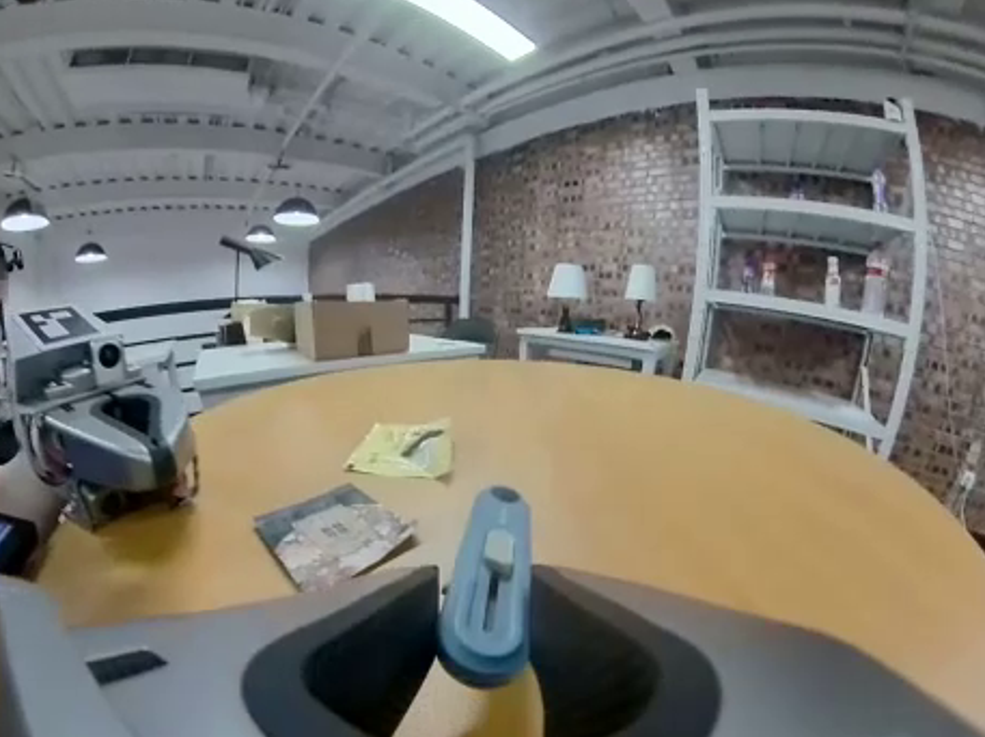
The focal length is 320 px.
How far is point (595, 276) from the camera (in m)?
2.153
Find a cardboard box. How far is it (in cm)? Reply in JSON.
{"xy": [333, 328], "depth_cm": 67.9}
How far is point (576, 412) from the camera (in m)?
0.446
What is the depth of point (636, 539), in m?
0.190
